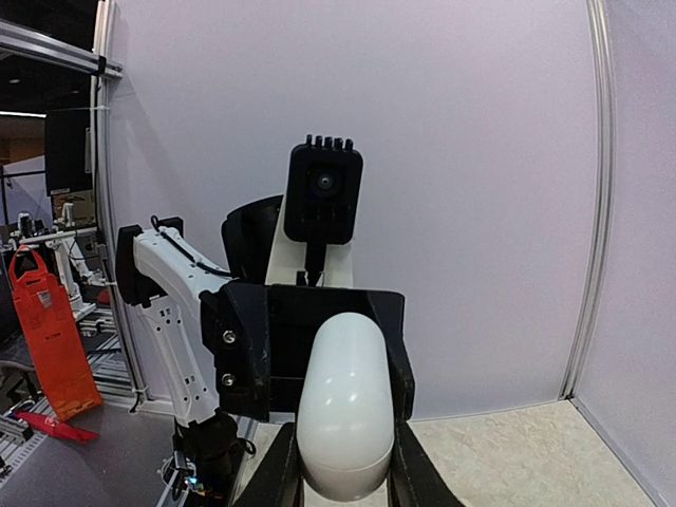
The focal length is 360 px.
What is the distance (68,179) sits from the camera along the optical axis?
0.68 meters

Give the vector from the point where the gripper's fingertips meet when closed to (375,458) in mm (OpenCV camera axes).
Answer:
(7, -5, -20)

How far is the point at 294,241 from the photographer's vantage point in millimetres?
180

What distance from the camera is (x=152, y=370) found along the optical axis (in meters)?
0.72

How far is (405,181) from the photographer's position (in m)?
0.62

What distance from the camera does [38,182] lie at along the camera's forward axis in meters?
3.19

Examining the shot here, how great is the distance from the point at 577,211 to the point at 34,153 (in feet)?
17.43

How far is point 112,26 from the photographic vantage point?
1.755ft

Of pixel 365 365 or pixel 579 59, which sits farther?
pixel 579 59

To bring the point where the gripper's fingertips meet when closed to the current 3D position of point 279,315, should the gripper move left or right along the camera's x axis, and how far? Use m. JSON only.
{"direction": "left", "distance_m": 0.031}

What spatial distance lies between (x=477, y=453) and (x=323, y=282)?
578 millimetres

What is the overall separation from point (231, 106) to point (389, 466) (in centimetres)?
63.6

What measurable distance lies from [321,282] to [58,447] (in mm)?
753

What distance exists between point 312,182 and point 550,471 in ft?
2.16

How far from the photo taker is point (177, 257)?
38.7cm

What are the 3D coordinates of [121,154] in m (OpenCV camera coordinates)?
(-0.431, -0.193, 0.608)

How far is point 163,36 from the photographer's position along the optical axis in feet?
1.81

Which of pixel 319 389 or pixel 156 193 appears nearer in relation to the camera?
pixel 319 389

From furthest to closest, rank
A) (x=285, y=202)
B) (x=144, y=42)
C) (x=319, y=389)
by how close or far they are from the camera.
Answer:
1. (x=144, y=42)
2. (x=285, y=202)
3. (x=319, y=389)

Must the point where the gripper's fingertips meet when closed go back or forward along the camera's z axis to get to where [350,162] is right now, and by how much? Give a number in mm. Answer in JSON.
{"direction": "forward", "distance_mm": 77}

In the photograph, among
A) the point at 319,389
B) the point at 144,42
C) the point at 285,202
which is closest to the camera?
the point at 319,389

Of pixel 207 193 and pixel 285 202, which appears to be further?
pixel 207 193

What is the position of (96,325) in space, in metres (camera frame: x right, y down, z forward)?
(-0.865, 0.262, 1.065)

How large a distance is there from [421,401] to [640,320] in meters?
0.49

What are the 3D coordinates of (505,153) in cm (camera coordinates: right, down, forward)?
(31.1, -18.5, 61.1)

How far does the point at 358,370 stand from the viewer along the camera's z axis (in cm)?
9.0

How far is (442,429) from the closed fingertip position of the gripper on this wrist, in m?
0.67
